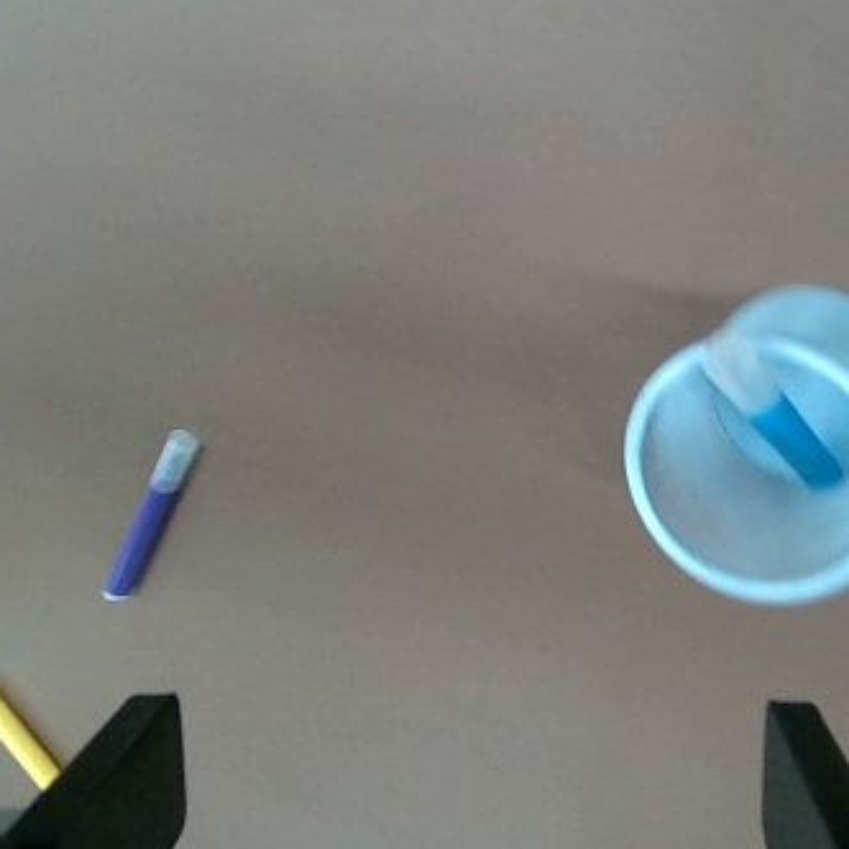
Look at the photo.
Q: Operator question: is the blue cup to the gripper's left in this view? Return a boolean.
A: false
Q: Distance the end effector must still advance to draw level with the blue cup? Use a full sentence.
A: The fingertips would draw level with the blue cup after a forward move of 19.7 centimetres.
